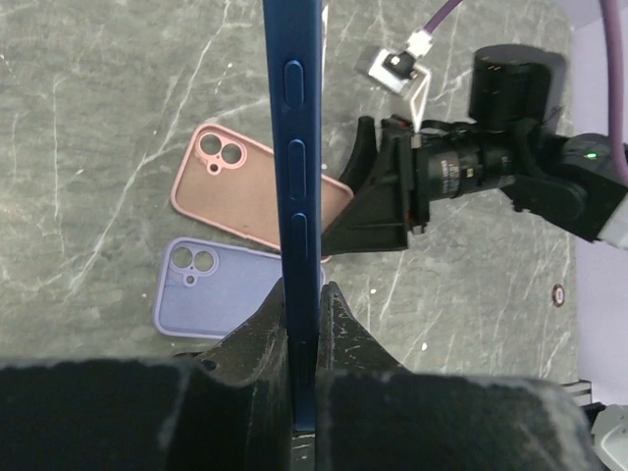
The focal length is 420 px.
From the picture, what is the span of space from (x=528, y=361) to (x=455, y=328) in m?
0.193

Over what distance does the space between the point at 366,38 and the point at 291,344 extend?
1.525 ft

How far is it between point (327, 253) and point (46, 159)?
0.213 m

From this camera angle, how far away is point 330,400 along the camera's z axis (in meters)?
0.033

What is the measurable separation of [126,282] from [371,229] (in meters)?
0.192

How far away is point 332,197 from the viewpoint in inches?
15.79

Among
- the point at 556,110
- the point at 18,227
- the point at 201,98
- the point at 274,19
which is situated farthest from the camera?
the point at 201,98

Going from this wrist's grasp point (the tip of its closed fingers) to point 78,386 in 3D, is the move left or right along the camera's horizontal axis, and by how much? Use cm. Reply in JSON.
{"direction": "left", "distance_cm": 1.8}

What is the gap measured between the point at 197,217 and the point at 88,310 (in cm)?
10.3

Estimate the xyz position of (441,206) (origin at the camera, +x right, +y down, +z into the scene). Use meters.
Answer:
(0.162, -0.037, 0.535)

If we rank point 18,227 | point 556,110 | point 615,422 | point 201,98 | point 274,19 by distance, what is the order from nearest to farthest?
point 274,19 < point 18,227 < point 556,110 < point 201,98 < point 615,422

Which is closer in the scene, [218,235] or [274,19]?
[274,19]

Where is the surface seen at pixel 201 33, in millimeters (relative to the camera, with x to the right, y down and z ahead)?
(-95, -171, 362)

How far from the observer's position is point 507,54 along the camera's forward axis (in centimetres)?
31.4

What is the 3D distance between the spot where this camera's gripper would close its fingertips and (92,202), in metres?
0.224

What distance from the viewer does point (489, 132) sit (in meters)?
0.344

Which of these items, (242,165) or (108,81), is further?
(242,165)

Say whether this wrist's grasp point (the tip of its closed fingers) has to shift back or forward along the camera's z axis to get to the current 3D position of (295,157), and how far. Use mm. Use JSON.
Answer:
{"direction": "back", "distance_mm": 74}

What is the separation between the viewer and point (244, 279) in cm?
36.6

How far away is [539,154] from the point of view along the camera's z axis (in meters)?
0.329

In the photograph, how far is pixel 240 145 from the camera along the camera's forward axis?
0.375m

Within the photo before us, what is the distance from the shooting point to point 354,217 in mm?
343

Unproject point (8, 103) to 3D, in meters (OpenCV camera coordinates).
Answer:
(-0.198, -0.086, 0.281)

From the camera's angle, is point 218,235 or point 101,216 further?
point 218,235

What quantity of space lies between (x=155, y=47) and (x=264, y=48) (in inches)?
4.01

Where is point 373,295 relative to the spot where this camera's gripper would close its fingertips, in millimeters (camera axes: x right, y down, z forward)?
(64, 47, 306)

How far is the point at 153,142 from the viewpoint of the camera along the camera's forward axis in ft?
1.090
